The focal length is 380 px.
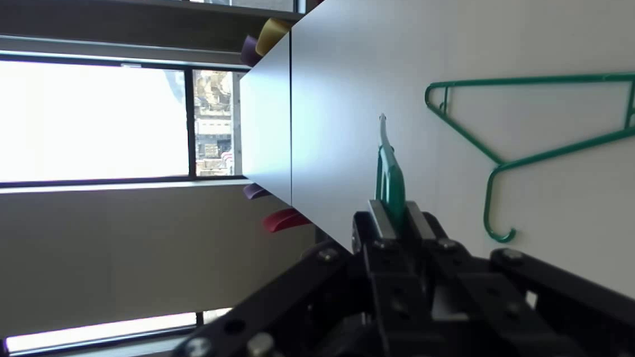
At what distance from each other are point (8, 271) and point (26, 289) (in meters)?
0.20

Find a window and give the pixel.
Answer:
(75, 118)

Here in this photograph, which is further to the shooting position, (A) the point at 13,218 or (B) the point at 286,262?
(B) the point at 286,262

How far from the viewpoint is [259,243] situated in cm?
359.7

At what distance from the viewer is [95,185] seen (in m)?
3.18

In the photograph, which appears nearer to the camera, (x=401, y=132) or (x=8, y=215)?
(x=401, y=132)

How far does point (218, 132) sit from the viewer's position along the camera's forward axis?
361.7 cm

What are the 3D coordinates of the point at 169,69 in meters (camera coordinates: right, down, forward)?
(-1.297, -0.959, 3.375)

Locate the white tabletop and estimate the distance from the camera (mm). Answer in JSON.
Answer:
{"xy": [446, 40], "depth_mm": 659}

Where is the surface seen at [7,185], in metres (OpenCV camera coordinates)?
(-2.473, 0.056, 3.069)

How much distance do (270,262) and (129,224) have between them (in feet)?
4.18

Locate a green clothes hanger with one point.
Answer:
(395, 190)

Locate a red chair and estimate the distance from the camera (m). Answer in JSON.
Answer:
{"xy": [286, 220], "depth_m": 1.888}

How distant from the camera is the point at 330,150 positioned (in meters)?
1.20

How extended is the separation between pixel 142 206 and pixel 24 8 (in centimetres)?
159.8

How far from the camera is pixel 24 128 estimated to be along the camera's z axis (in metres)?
3.08

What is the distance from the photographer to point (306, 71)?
54.90 inches

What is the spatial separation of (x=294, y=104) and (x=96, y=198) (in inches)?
91.87

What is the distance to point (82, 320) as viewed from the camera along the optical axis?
3.19m

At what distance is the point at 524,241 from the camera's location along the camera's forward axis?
52.1cm

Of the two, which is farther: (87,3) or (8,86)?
(8,86)
